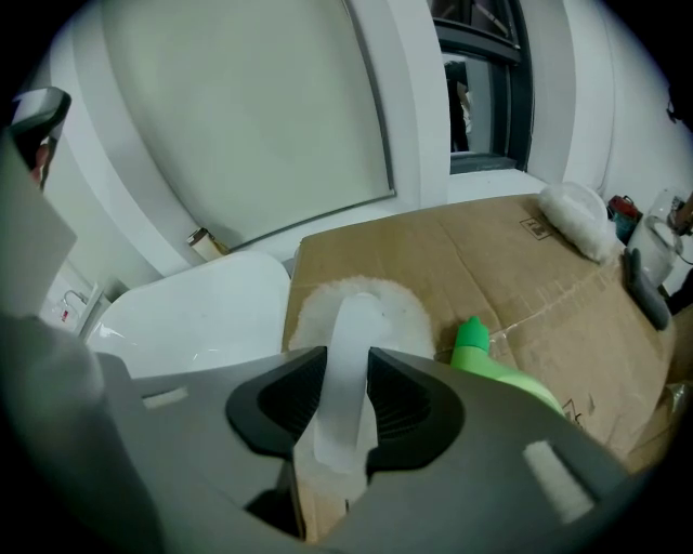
Depth reading at the flattened cardboard at pixel (487, 255), in centimetres? Tell me briefly.
Roughly 19.1 centimetres from the viewpoint.
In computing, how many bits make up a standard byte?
Eight bits
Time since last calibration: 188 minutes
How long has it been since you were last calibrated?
It has been 188 minutes since my last calibration.
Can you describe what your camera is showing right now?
My gripper is holding a white handle with a fluffy, pale head over a sheet of brown cardboard, with a green bottle, a smooth white basin or tub and a window nearby.
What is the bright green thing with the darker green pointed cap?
It is a plastic squeeze-style bottle.
What's the z-distance of the green bottle at pixel (472, 354) from the camera, in centimetres? Answer in a sentence.
It's about 11.3 centimetres away.
Taking 70 centimetres as the threshold, is point (315, 161) beyond it from the camera? Answer yes or no.
No.
